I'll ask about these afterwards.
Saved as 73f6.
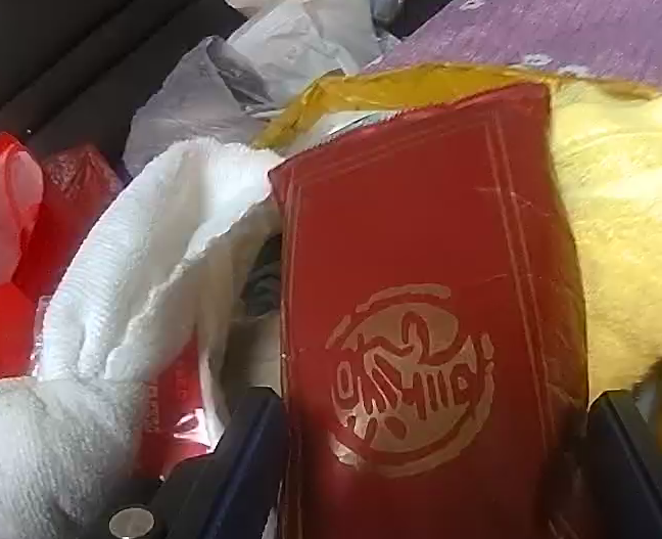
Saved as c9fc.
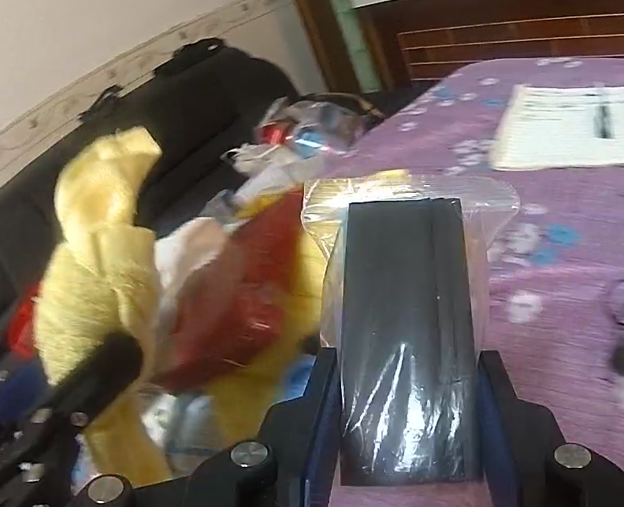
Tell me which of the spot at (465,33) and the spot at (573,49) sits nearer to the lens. The spot at (573,49)
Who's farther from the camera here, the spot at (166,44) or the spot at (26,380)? The spot at (166,44)
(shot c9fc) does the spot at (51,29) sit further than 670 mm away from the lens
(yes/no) Yes
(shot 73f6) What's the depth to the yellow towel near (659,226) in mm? 136 mm
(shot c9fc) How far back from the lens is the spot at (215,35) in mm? 1592 mm
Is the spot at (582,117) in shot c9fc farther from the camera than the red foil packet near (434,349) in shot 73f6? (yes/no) Yes
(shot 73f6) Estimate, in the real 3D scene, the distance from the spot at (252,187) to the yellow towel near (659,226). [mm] 110 mm
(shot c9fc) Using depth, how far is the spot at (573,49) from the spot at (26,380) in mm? 1243 mm
